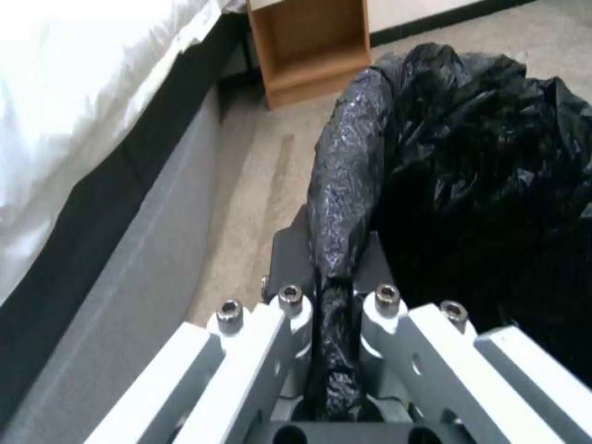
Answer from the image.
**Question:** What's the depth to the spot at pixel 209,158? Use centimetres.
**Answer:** 85.0

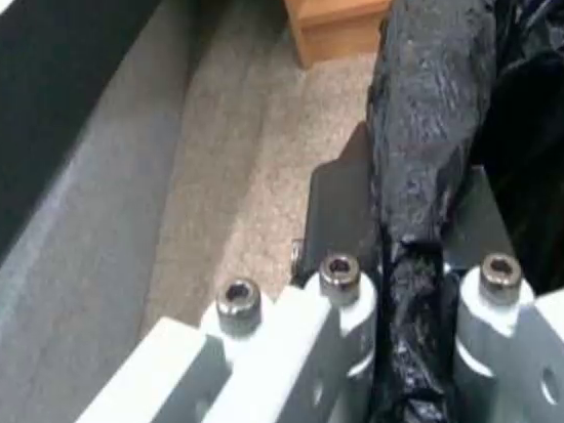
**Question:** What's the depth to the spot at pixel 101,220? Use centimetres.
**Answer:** 51.9

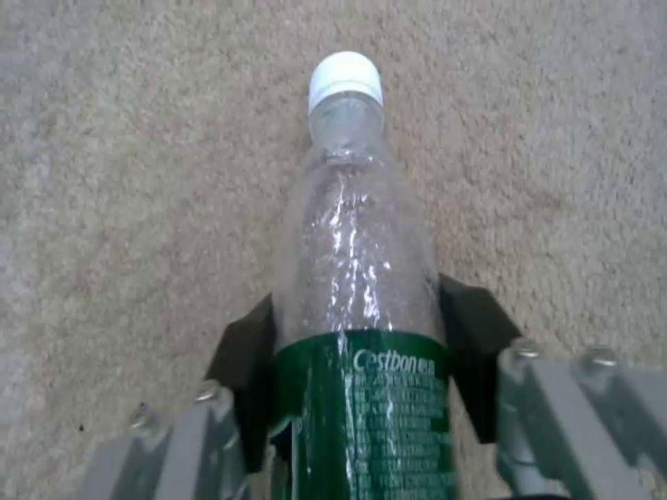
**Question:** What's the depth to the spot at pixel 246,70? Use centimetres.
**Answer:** 17.0

